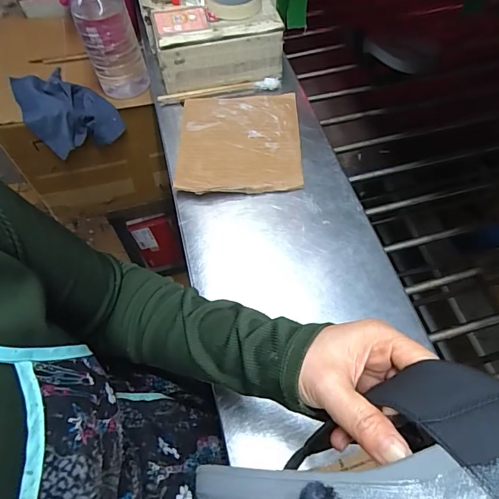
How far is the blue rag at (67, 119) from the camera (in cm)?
77.5
